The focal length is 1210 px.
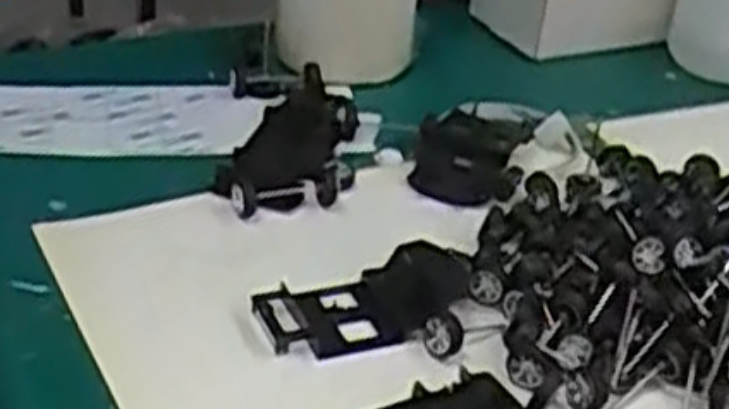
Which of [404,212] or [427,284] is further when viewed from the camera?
[404,212]

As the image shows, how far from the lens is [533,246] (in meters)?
0.585

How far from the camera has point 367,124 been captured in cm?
69.7

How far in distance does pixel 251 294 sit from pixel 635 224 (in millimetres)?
198

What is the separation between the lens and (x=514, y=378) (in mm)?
516

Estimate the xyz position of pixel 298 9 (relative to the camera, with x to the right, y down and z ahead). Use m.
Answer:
(-0.039, -0.115, 0.718)

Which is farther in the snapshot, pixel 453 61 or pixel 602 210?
pixel 453 61

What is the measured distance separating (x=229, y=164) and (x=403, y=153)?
3.84 inches

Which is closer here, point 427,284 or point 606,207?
point 427,284

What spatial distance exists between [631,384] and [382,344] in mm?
109

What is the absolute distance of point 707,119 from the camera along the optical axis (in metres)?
0.730

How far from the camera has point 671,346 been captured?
20.88 inches

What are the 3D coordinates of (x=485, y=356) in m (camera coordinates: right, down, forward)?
(0.053, 0.066, 0.530)

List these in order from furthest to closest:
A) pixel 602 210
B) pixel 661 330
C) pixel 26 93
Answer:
pixel 26 93 → pixel 602 210 → pixel 661 330

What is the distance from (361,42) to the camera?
0.739 m

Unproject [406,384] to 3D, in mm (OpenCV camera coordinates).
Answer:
(18, 75, 506)

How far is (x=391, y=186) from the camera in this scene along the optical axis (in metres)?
0.656

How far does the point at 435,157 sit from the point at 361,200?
55mm

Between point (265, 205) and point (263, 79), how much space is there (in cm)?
13.6

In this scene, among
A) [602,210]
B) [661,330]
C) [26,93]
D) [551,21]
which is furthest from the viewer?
[551,21]

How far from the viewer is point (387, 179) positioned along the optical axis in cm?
66.1

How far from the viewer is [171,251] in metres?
0.586

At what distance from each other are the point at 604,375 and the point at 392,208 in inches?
6.20
